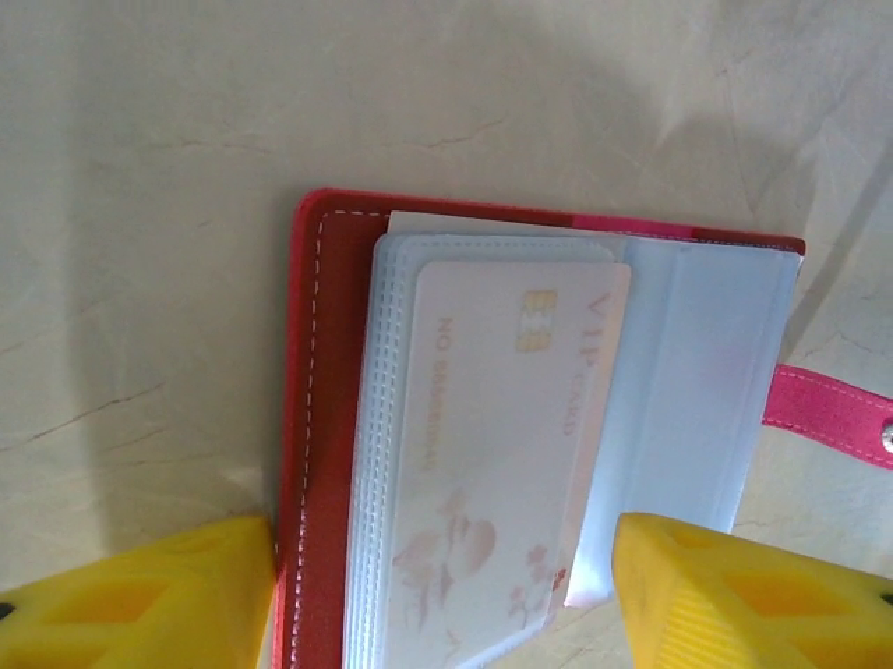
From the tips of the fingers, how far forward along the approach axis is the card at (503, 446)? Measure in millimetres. About 14 millimetres
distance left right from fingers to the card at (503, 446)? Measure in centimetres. Right: 1.1 centimetres
